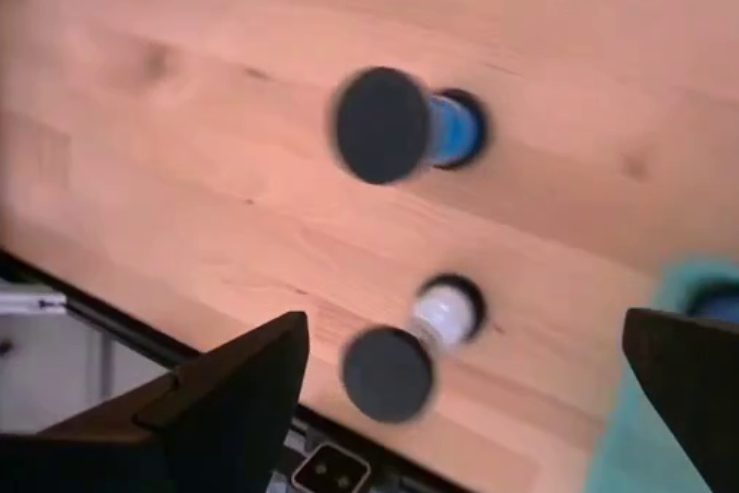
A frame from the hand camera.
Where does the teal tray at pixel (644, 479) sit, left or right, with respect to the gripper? right
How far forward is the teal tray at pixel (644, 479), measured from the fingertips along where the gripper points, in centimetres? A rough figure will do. 12
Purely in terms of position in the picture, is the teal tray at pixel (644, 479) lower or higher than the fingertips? lower
